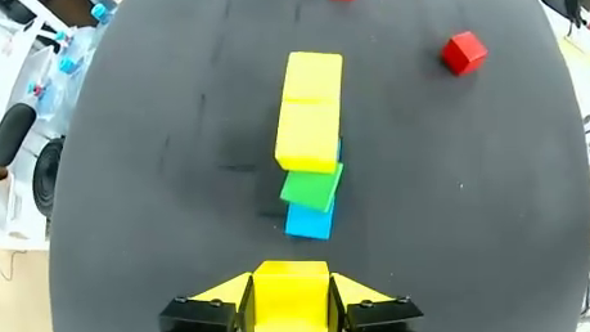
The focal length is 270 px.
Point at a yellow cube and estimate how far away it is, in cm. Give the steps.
Location: (307, 126)
Endpoints: (277, 134), (337, 138)
Size in pixels = √((337 − 277)² + (138 − 134)²) = 60 px
Physical size ≈ 3.0 cm
Distance from the camera = focal length × physical size ÷ size in pixels = 270 × 3.0 ÷ 60 = 13.5 cm
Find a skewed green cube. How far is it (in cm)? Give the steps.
Location: (305, 188)
Endpoints: (288, 175), (336, 189)
Size in pixels = √((336 − 288)² + (189 − 175)²) = 50 px
Physical size ≈ 2.9 cm
Distance from the camera = focal length × physical size ÷ size in pixels = 270 × 2.9 ÷ 50 = 15.7 cm
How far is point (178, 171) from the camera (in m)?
0.237
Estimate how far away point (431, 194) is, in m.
0.204
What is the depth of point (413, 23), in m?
0.238
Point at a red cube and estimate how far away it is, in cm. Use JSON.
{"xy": [464, 53], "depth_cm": 19.2}
